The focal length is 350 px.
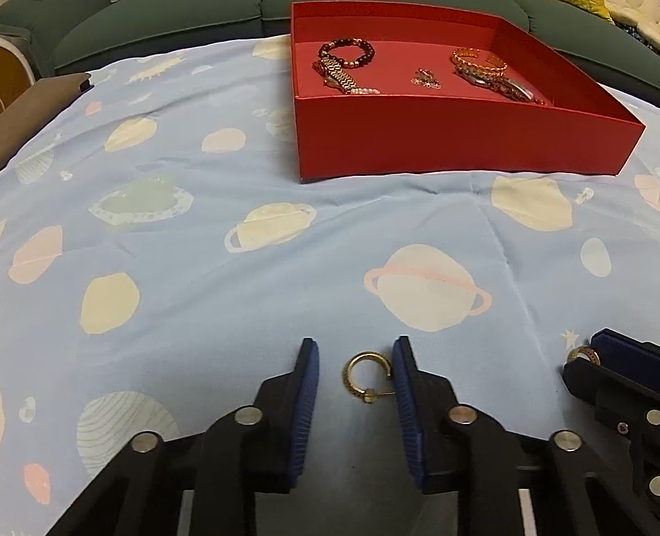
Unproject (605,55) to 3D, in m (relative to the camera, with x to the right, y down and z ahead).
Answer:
(0.780, -0.622, 0.630)

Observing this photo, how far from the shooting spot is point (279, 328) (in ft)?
0.436

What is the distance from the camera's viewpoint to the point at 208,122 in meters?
0.222

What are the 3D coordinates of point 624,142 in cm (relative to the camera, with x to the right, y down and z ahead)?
(20.0, -8.7, 16.4)

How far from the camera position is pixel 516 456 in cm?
6.1

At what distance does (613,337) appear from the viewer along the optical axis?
0.109 m

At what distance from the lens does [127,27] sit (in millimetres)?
662

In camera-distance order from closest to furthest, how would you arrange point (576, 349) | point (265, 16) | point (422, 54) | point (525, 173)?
point (576, 349) → point (525, 173) → point (422, 54) → point (265, 16)

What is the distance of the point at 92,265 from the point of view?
150mm

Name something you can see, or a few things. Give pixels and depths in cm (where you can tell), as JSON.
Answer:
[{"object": "beaded bracelet", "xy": [349, 52]}, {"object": "red tray", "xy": [469, 138], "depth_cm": 16.4}, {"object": "gold bangle", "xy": [478, 60]}, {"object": "watch", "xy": [336, 76], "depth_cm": 24.1}, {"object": "brown case", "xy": [13, 133]}, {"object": "green sofa", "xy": [266, 6], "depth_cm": 66.8}]

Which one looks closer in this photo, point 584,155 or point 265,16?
point 584,155

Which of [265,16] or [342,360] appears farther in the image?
[265,16]

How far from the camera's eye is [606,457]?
0.092 metres

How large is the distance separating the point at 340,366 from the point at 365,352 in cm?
1.1

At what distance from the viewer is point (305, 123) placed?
15.0cm

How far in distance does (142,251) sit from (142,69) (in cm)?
28.4

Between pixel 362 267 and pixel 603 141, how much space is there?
0.183 meters

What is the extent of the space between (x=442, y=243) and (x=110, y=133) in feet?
0.843
